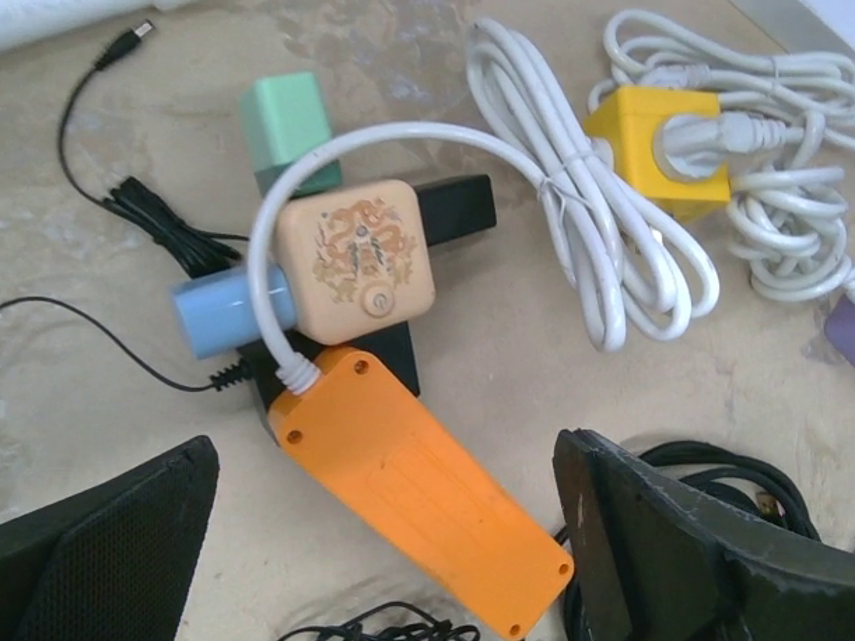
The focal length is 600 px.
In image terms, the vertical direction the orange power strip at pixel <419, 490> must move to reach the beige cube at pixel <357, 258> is up.
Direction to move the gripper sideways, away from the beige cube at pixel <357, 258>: right.
